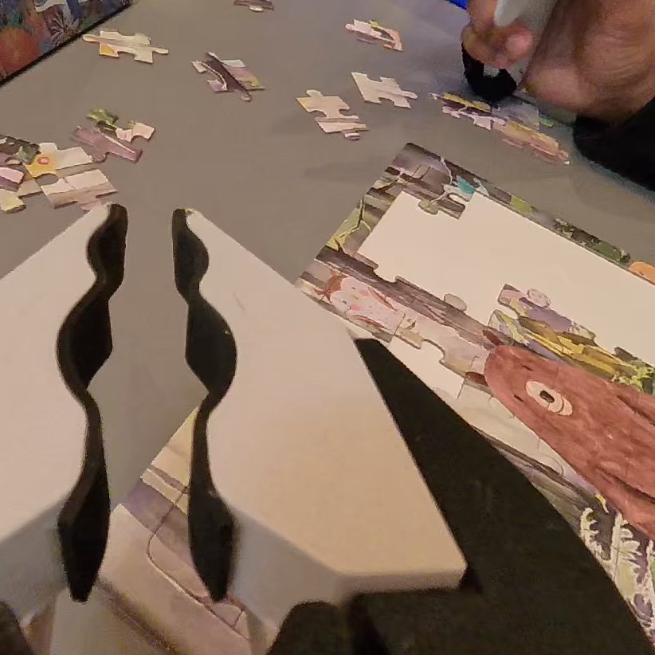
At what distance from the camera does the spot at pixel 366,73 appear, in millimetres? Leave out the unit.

428

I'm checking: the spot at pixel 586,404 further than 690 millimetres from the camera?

No

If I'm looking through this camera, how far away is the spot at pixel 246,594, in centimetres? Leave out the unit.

7.8

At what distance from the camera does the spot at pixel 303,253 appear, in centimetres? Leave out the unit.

28.9

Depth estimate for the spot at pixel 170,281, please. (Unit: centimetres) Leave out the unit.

24.8

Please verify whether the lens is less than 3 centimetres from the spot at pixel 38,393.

No

